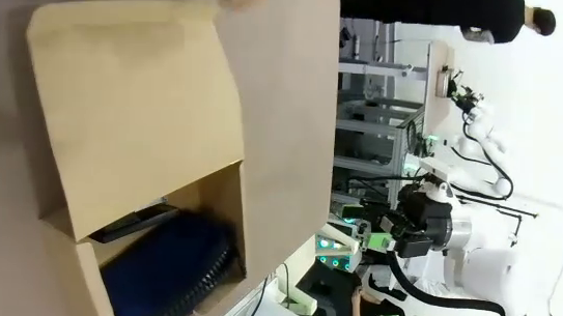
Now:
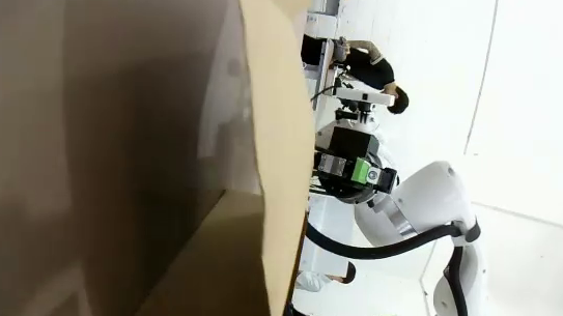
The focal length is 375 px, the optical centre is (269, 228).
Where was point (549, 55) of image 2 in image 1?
out of view
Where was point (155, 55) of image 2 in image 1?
hidden
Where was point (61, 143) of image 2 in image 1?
[13, 108]
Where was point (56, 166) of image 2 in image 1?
[10, 116]
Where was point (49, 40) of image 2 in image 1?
[2, 70]
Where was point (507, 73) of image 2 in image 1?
out of view
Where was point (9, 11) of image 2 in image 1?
out of view
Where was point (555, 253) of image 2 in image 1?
out of view
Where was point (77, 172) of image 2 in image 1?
[22, 120]
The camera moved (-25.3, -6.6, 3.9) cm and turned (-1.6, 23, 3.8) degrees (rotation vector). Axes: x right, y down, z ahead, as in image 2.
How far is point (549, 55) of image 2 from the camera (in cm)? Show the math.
Match in image 1: out of view, so can't triangulate
Estimated depth ~ 289.9 cm
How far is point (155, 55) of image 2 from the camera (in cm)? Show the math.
Match in image 1: hidden, so can't triangulate
Estimated depth ~ 16.5 cm
